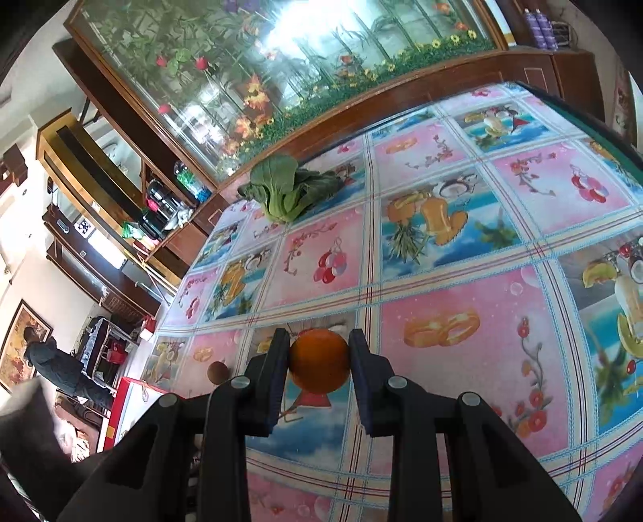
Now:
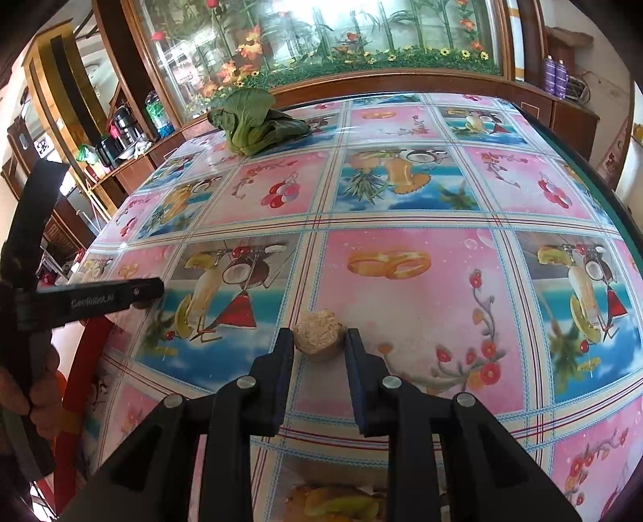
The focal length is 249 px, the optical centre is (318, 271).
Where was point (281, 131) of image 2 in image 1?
[312, 194]
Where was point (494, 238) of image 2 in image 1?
[538, 274]
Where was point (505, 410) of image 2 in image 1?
[549, 451]
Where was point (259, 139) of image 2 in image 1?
[295, 204]
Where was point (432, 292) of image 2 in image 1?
[483, 352]
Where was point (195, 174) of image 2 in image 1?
[244, 248]
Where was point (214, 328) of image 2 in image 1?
[295, 409]
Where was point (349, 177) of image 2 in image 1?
[390, 235]
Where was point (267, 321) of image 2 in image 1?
[340, 400]
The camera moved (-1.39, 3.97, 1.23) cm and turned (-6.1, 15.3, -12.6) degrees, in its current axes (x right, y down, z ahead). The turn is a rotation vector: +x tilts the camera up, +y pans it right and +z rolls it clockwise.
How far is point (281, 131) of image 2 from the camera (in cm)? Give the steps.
In image 1: (312, 194)
Lens distortion: too large to triangulate
Estimated depth ~ 29.7 cm
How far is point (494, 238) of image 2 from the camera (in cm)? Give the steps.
In image 1: (538, 274)
Lens distortion: too large to triangulate
Estimated depth ~ 14.4 cm
